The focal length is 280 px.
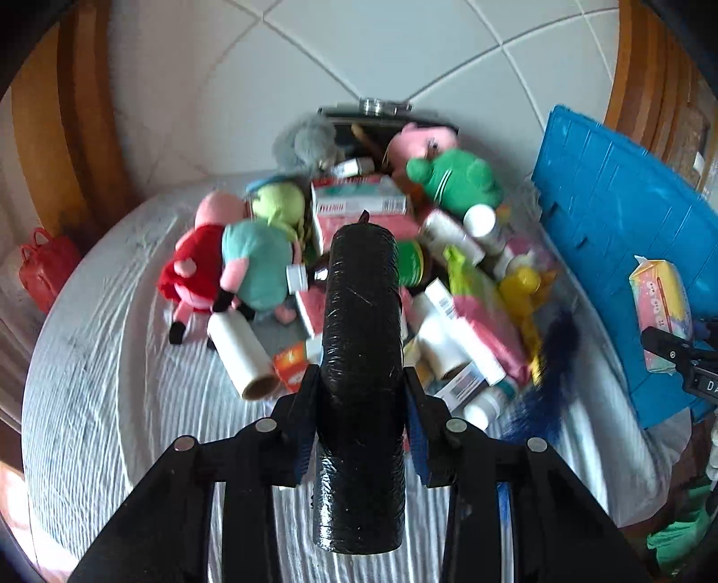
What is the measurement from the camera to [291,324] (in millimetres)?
305

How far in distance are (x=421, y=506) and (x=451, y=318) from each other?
17.4 cm

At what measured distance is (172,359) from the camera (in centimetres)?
25.9

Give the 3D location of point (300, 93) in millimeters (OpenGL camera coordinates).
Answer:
(-128, 460, -474)

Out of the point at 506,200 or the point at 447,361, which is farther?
the point at 506,200

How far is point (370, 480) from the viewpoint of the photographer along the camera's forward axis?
0.273ft

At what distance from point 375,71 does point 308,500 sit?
0.73 m

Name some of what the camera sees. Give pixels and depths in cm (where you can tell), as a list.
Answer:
- black roll (361, 354): 10.7 cm
- bench (112, 395)

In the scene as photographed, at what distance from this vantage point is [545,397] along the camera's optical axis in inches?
9.65

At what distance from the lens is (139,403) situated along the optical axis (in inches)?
8.43

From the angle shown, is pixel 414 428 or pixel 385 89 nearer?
pixel 414 428

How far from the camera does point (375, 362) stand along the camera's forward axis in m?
0.11

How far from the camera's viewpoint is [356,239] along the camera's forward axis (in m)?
0.13

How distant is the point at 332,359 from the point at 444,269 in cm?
22.0

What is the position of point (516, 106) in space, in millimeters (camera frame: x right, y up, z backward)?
(420, 519, -502)

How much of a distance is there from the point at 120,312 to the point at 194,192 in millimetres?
365

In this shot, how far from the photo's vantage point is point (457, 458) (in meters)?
0.06

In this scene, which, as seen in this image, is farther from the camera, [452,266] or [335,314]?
[452,266]
